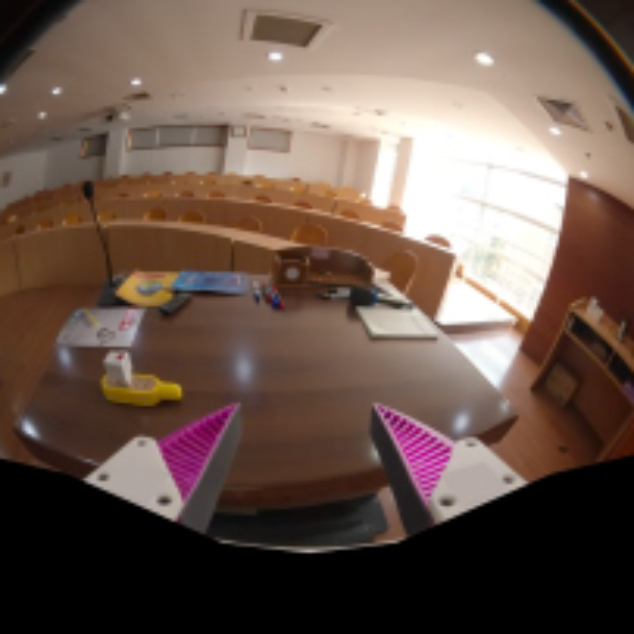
1. How far does the printed sheet @ (101, 326) lie from the point of view of this shot, in cm?
60 cm
2. How far does the blue booklet @ (210, 282) lie from the point of view of this shot, in cm?
97 cm
3. How far does the pale sheet @ (391, 320) lie from the point of view of this shot, in cm?
93 cm
4. How far does pixel (251, 113) lie from the point of view of this shot, in cm?
416 cm
5. How far does the large round brown table @ (288, 379) lie from the point of view of this shot, in cm?
60 cm
6. How far does pixel (285, 104) lie from the point of view of this shot, in cm?
335 cm
7. How far into the scene is pixel (460, 338), counting from the camera, in cm?
303 cm
